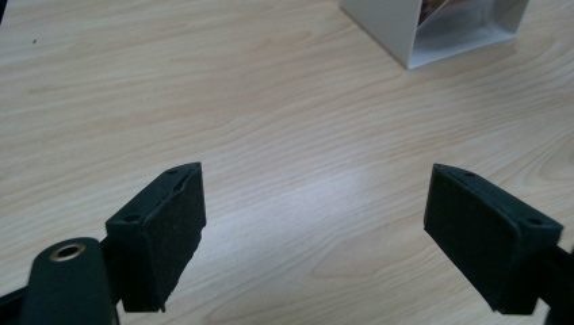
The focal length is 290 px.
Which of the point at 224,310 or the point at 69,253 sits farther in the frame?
the point at 224,310

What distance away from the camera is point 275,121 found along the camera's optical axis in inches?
9.07

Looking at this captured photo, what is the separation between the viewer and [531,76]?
0.266 meters

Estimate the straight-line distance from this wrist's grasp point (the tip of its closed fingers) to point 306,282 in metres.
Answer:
0.075

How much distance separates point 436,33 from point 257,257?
11.30 inches

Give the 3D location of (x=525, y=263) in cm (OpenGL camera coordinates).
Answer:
(5.2, -2.2, -6.3)

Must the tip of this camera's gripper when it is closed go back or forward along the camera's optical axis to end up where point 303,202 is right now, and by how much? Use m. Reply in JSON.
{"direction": "forward", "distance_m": 0.076}

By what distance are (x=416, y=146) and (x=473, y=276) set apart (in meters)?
0.155

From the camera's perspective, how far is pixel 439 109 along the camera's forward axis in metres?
0.240

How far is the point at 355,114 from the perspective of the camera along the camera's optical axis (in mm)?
235

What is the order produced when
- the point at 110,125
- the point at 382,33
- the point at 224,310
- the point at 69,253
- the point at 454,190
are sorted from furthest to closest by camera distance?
1. the point at 382,33
2. the point at 110,125
3. the point at 224,310
4. the point at 454,190
5. the point at 69,253

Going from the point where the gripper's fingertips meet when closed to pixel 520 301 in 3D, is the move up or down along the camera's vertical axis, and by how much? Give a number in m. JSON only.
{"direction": "down", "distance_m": 0.024}

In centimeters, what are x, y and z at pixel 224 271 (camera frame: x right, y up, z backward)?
(-3.5, -6.1, -16.4)

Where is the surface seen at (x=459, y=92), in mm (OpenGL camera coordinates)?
(149, 61, -252)

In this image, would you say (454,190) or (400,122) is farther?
(400,122)

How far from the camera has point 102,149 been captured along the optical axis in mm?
212

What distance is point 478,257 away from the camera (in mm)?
73

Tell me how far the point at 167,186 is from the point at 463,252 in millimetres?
82

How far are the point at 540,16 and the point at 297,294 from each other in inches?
15.82

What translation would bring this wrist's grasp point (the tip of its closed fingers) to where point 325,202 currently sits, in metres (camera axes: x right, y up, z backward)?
(0.015, -0.018, -0.076)

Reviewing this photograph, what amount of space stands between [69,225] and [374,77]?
0.254 metres

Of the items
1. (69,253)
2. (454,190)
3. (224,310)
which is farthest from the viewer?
(224,310)

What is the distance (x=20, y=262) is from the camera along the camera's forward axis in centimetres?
16.5

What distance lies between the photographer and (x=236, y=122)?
0.229m

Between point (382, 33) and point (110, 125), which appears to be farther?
point (382, 33)

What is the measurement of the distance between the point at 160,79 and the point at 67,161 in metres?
0.100

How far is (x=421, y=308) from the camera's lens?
0.154 m
